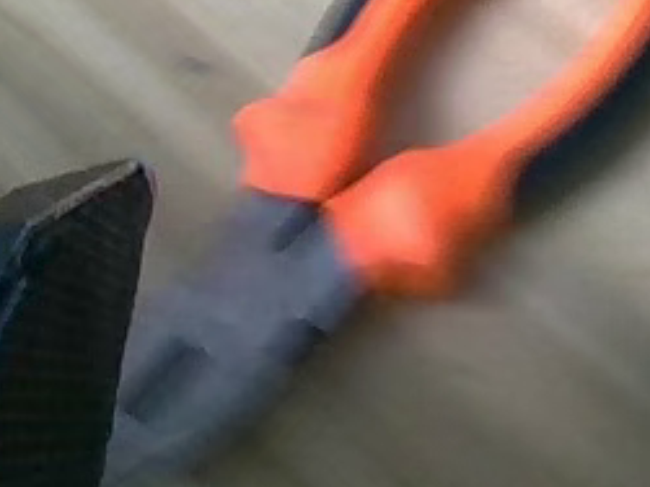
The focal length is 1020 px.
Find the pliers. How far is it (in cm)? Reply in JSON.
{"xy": [327, 234], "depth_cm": 15.7}
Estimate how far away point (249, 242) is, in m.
0.157
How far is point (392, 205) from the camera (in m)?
0.157
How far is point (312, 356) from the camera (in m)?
0.158
